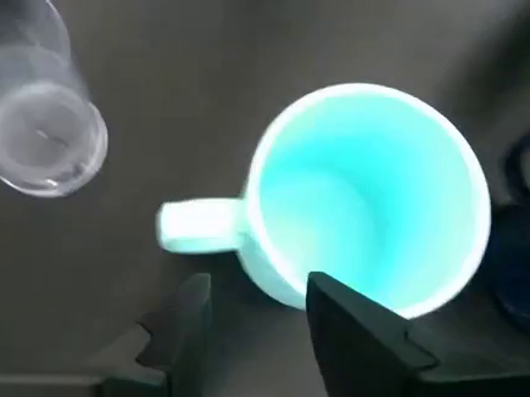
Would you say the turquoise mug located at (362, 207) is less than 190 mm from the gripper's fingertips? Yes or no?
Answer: Yes
